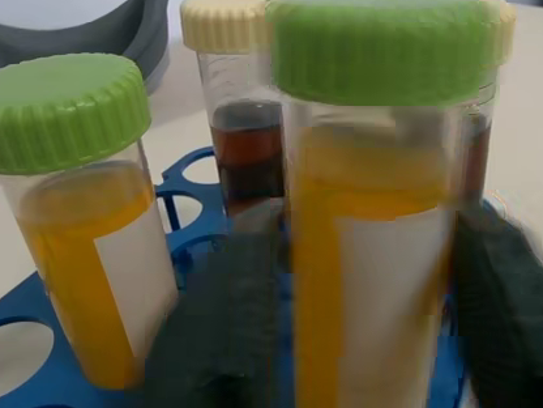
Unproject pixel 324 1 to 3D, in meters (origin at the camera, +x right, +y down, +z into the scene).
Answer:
(0.008, -0.029, 0.071)

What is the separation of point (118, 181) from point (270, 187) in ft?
0.256

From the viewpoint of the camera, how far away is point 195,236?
7.57 inches

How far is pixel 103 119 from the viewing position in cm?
9.8

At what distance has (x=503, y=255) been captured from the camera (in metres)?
0.076

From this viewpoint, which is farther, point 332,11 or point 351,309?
point 351,309

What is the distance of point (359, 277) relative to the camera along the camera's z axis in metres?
0.085

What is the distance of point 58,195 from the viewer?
0.104 m

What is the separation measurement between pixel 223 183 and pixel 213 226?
0.059 ft

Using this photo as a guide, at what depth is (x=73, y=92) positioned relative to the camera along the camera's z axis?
98 mm

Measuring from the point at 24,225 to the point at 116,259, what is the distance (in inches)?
0.79

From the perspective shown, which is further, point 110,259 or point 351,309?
point 110,259

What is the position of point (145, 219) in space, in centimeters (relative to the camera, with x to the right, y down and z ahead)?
(-2.8, 0.3, 11.5)

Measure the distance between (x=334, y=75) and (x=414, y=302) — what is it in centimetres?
4.2

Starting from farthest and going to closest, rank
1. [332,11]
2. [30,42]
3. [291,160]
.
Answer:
1. [30,42]
2. [291,160]
3. [332,11]

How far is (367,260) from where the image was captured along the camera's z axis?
0.083 metres

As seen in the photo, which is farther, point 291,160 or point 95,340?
point 95,340

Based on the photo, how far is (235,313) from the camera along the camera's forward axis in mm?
74

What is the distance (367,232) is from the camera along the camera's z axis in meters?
0.081

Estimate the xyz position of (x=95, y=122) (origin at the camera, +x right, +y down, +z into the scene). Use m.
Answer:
(-0.033, -0.015, 0.098)

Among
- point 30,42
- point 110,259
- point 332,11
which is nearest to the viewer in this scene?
point 332,11

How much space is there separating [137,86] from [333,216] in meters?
0.058

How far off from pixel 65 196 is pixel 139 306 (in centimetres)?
3.2
